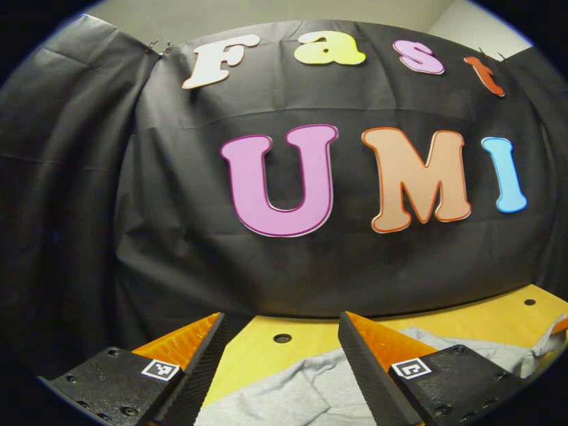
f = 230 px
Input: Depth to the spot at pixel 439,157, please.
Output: 496 mm
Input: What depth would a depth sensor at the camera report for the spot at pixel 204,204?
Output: 599 mm
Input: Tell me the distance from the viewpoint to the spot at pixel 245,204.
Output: 585 mm
